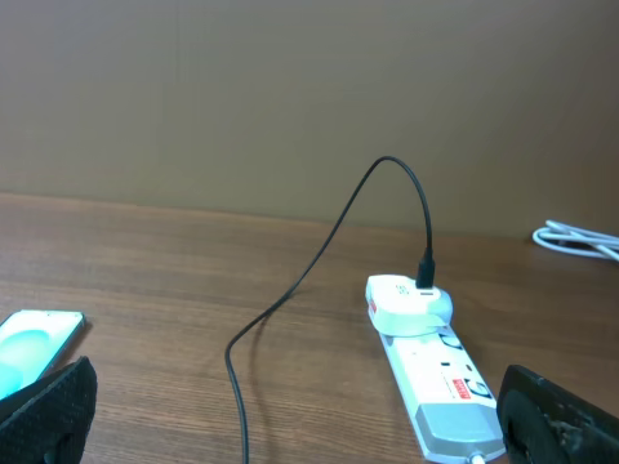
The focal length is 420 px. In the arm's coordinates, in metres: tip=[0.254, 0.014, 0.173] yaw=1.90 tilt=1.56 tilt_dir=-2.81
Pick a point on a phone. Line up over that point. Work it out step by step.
Phone: at (8, 362)
Spot straight below the gripper: below the image
Gap right in the image ≈ -0.223 m
Gap up in the image ≈ 0.184 m
Image right, in the arm's axes = (cos(yaw), sin(yaw)) = (cos(1.90), sin(1.90)) = (-0.323, 0.946)
Image up, in the arm's axes = (-sin(yaw), cos(yaw)) = (-0.946, -0.323)
Move = gap right × image right + gap up × image up = -0.223 × (-0.323, 0.946) + 0.184 × (-0.946, -0.323) = (-0.102, -0.270) m
Target = tip + move = (0.254, 0.014) + (-0.102, -0.270) = (0.152, -0.256) m
Distance to move = √((-0.102)² + (-0.270)²) = 0.289 m
Lined up before the move (within 0.02 m)? 0.289 ≥ 0.02, so no
